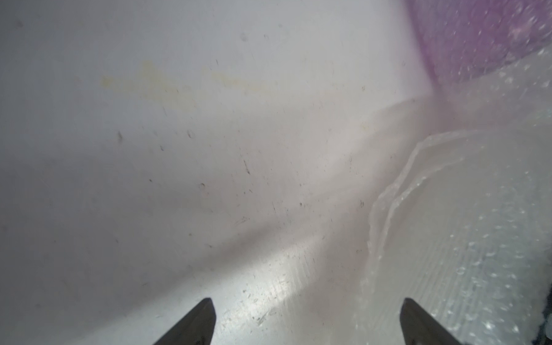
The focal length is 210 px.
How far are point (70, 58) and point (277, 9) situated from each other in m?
0.126

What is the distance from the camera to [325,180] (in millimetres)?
161

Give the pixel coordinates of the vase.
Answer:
[484, 32]

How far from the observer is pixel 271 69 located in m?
0.151

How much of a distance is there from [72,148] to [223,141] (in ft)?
0.244

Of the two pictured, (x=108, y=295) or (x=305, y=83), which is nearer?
(x=108, y=295)

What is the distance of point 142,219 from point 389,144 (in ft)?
0.643

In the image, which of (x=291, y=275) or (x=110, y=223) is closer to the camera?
(x=110, y=223)

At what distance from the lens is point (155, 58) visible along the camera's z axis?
12.7 cm

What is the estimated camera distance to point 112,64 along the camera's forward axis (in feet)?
0.395

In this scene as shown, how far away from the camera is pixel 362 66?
0.177 meters

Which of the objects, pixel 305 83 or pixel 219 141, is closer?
pixel 219 141

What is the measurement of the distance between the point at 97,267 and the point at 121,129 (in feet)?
0.229

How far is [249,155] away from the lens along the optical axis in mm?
143

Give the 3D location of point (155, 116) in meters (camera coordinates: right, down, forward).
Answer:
(-0.069, -0.030, 0.126)

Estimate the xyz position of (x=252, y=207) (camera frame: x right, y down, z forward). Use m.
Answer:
(-0.016, 0.023, 0.142)

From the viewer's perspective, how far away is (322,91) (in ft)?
0.537

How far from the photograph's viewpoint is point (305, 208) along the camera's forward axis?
15.4 centimetres
